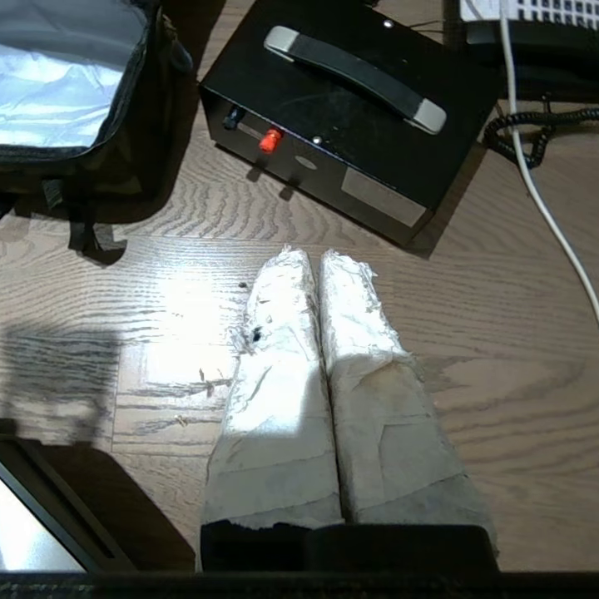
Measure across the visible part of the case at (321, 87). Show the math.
Real size ≈ 27.7 cm
Endpoints: (231, 38), (463, 165)
Size in pixels = √((463 − 231)² + (165 − 38)²) = 264 px
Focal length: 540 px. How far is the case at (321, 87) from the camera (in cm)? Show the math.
Distance = focal length × real size ÷ size in pixels = 540 × 27.7 ÷ 264 = 56.7 cm
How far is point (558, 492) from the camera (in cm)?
62.3
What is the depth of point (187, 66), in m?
0.651
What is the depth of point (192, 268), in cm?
67.6
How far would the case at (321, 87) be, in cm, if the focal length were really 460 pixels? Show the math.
Distance = focal length × real size ÷ size in pixels = 460 × 27.7 ÷ 264 = 48.3 cm
